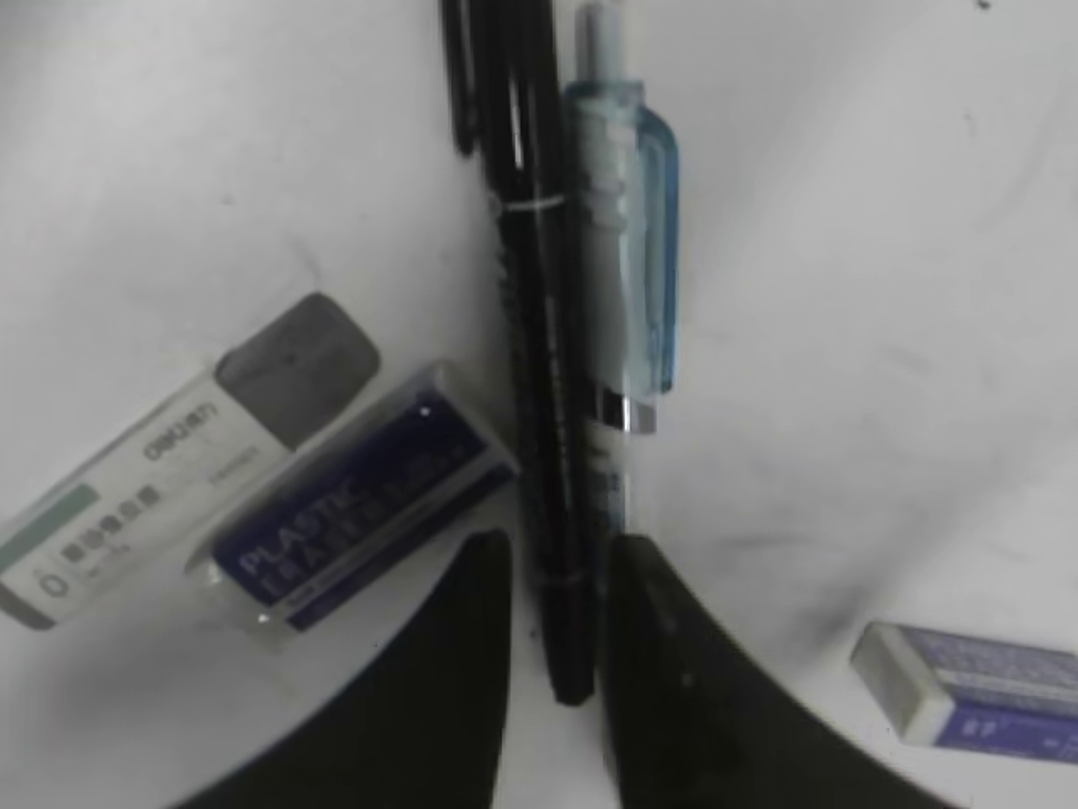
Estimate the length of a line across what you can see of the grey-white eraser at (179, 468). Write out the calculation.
Real span ≈ 1.7 cm
Endpoints: (139, 420), (217, 513)
Span in the image = √((217 − 139)² + (513 − 420)²) = 121 px
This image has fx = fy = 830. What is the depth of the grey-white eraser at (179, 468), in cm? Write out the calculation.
Distance from the camera = focal length × real span / span in the image = 830 × 1.7 / 121 = 11.7 cm
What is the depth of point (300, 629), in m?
0.13
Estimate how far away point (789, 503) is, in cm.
14.3
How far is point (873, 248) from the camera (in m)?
0.13
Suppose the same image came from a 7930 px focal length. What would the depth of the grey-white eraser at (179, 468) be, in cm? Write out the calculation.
Distance from the camera = focal length × real span / span in the image = 7930 × 1.7 / 121 = 111.4 cm
